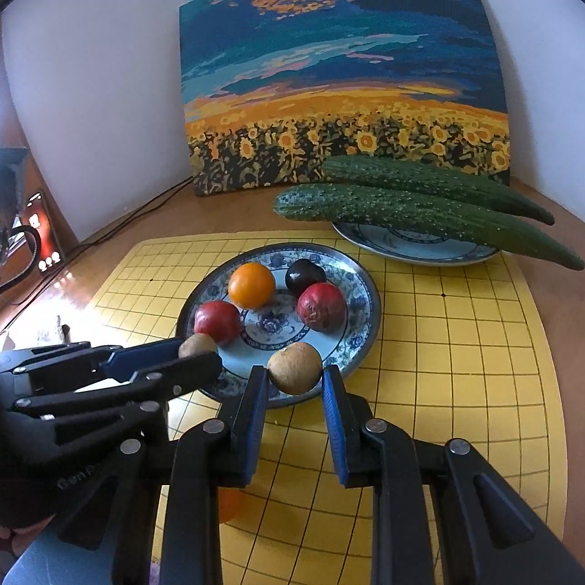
With depth measured from the camera, does `depth(the round brown fruit seen at (294, 366)) > depth(the orange seen at (252, 285))` hold? no
Leaving out the nearer of the round brown fruit seen at (294, 366) and the orange seen at (252, 285) to the camera, is the orange seen at (252, 285) the one left? yes
Which way should a virtual pan shift the view, left or right, so that the yellow grid board seen at (459, 360) drifts toward the centre? right
